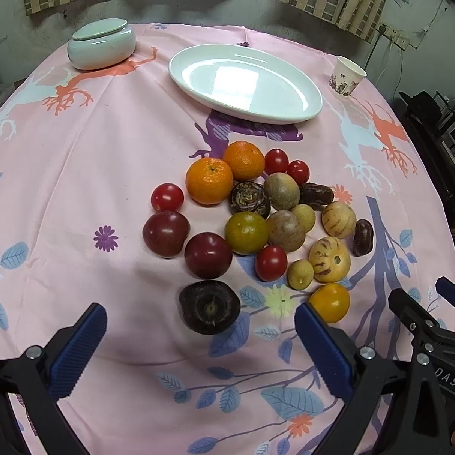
The width across the blackish-purple round fruit at <211, 307> works out to 4.7cm.
From where the picture was taken, the blackish-purple round fruit at <211, 307> is about 17.5cm away.
Of the yellow-orange tomato at <330, 300> and the paper cup at <346, 77>, the camera is closer to the yellow-orange tomato.
